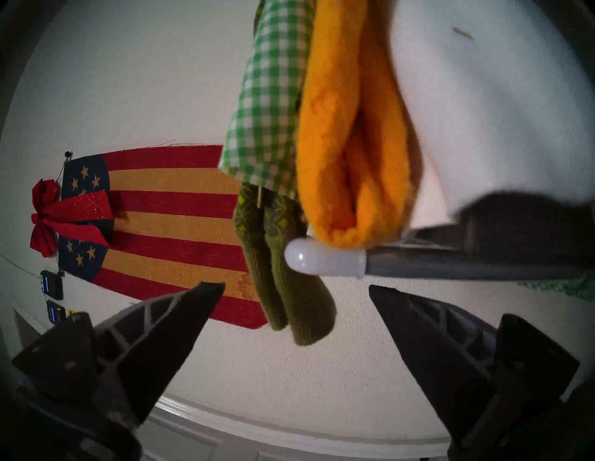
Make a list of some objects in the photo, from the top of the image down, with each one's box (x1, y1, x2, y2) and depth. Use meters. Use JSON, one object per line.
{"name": "green checkered cloth", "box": [219, 0, 315, 199], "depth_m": 0.082}
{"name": "orange fabric cloth", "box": [297, 0, 411, 248], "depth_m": 0.075}
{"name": "american flag", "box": [58, 145, 267, 329], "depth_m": 0.451}
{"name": "green sock", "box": [233, 183, 288, 330], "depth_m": 0.110}
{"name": "green fabric", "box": [233, 183, 336, 346], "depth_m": 0.114}
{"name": "green sock", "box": [264, 193, 336, 346], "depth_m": 0.116}

